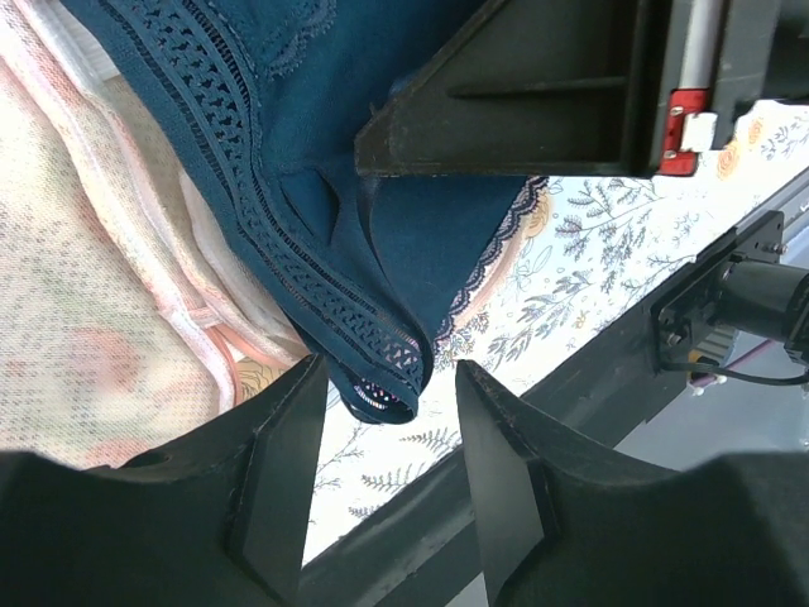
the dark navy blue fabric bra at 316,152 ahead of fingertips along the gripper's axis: 7.0 centimeters.
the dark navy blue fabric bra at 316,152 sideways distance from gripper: 2.6 centimeters to the left.
